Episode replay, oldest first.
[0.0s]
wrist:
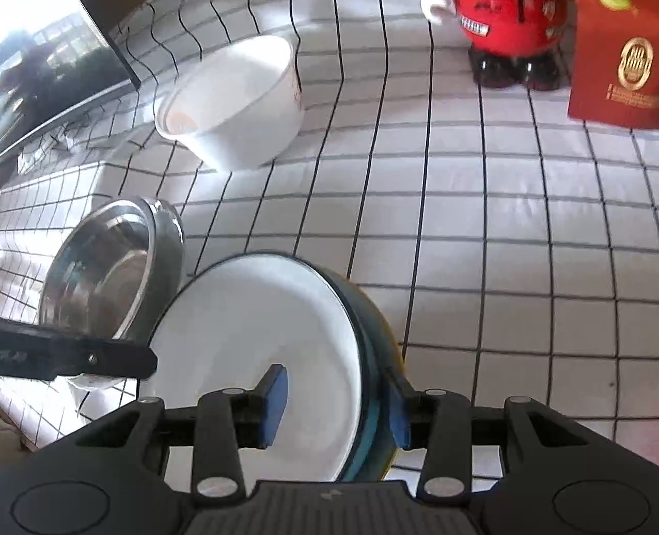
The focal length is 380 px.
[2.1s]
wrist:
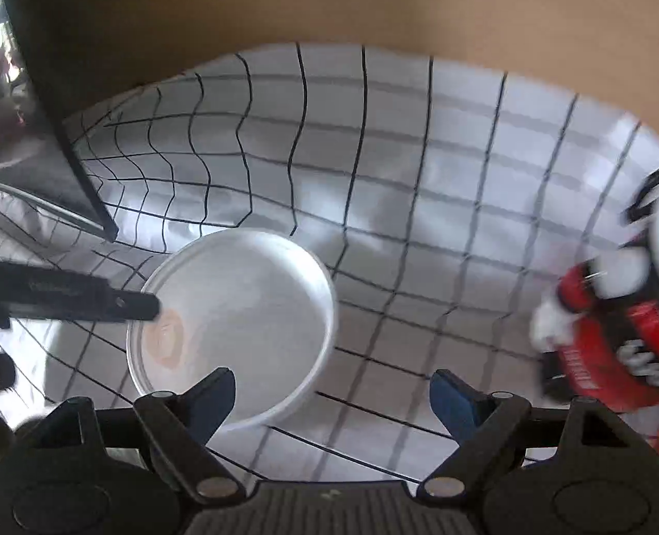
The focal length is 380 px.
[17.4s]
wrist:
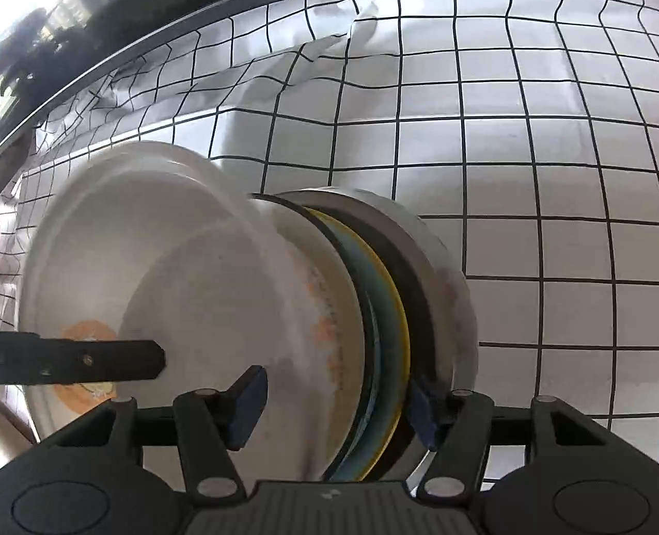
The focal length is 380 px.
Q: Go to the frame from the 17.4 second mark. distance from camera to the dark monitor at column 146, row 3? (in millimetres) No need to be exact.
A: 242mm
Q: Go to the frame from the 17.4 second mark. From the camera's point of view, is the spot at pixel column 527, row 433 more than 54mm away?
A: yes
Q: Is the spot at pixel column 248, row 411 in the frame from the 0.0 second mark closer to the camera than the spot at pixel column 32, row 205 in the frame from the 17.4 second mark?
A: yes
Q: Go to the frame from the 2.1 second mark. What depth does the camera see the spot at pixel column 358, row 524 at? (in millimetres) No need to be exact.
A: 47mm
